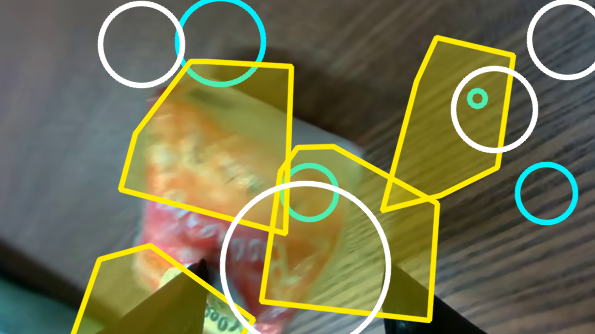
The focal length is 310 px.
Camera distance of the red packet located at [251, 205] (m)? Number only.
0.074
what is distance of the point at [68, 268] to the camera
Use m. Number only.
0.152
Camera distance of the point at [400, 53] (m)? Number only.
0.075
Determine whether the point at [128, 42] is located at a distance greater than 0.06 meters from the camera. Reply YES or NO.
YES
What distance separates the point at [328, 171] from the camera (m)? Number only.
0.075
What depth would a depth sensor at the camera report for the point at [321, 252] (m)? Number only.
0.074
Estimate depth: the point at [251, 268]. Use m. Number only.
0.080
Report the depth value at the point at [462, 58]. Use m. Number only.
0.072
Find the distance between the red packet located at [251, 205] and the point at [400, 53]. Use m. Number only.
0.052
